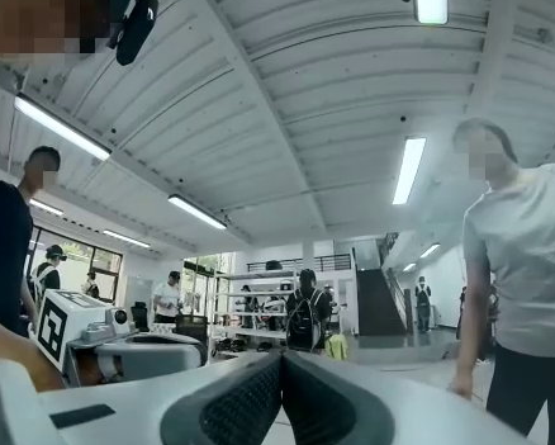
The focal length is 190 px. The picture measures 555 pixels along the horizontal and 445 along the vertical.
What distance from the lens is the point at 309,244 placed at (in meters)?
4.22

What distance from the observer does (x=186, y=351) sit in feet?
0.43

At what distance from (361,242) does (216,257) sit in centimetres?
393.4

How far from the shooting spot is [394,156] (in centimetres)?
234.3

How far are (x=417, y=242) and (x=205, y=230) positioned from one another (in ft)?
17.63

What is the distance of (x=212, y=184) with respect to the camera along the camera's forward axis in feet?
9.73

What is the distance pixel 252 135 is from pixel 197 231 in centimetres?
293.5

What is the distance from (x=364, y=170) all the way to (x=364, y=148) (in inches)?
16.85

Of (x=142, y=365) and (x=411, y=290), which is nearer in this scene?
(x=142, y=365)

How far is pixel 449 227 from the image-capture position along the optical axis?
3662 mm

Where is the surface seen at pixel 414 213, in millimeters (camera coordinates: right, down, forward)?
(2932, -279, 3589)

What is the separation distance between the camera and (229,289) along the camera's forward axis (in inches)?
171.96

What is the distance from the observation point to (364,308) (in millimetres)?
4722

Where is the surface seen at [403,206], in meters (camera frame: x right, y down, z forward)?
(2.460, -0.392, 3.368)

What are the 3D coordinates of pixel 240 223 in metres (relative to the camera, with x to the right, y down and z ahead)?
(-0.814, 0.018, 4.139)

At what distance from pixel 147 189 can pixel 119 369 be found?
138.59 inches

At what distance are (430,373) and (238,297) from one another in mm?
4070

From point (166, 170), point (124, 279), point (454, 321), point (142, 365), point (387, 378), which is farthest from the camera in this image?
point (124, 279)

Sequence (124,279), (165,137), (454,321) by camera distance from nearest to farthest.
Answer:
(165,137) < (454,321) < (124,279)

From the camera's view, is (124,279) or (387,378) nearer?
(387,378)

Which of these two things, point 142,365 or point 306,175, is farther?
point 306,175

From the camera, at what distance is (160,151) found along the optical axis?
7.522 ft

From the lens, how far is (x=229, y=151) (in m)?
2.40
